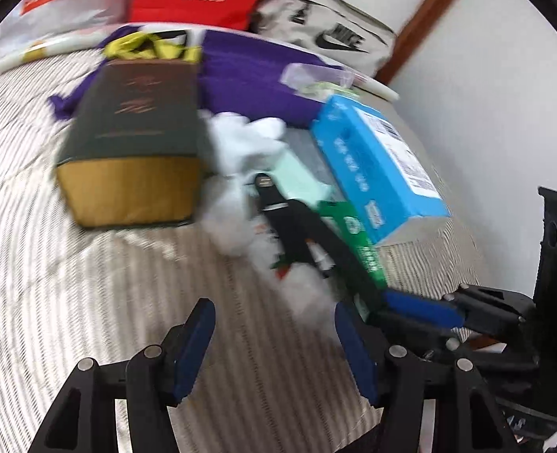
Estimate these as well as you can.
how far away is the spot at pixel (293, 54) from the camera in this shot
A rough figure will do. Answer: 35 centimeters
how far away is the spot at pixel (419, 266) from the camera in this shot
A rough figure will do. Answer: 23 centimeters
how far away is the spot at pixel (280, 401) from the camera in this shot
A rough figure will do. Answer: 12 centimeters
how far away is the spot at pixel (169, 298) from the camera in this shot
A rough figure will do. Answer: 12 centimeters
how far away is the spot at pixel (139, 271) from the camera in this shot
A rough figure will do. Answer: 12 centimeters
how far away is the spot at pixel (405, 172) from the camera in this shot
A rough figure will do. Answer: 19 centimeters
